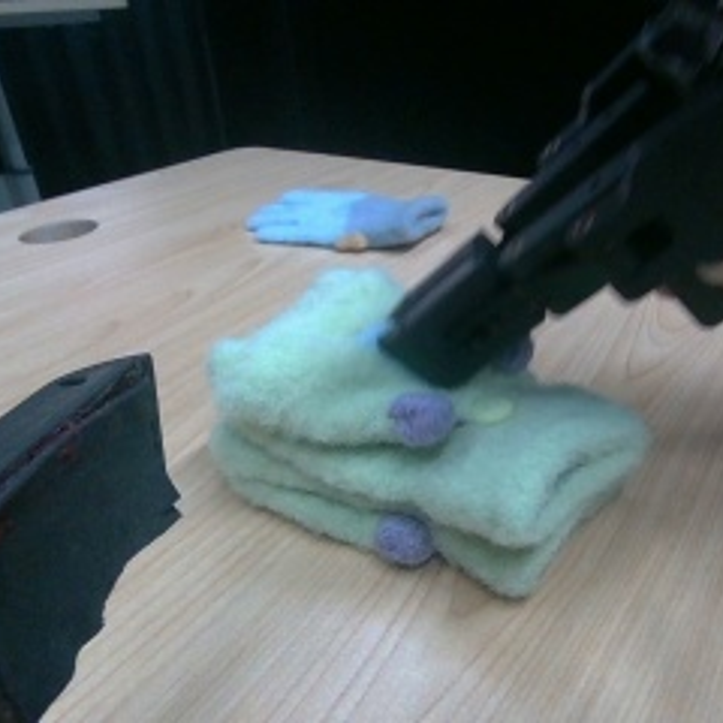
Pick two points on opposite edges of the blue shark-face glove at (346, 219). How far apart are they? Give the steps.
Physical size ≈ 12.7 cm
Edges: (251, 219), (444, 219)
Apparent size = 444 − 251 = 193 px
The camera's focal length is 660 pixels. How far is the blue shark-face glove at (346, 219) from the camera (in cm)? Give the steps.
Distance = focal length × physical size / apparent size = 660 × 12.7 / 193 = 43.4 cm
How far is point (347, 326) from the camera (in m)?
0.19
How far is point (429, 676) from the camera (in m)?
0.15
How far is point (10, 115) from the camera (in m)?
1.48
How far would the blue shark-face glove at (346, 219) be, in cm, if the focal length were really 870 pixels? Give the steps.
Distance = focal length × physical size / apparent size = 870 × 12.7 / 193 = 57.2 cm
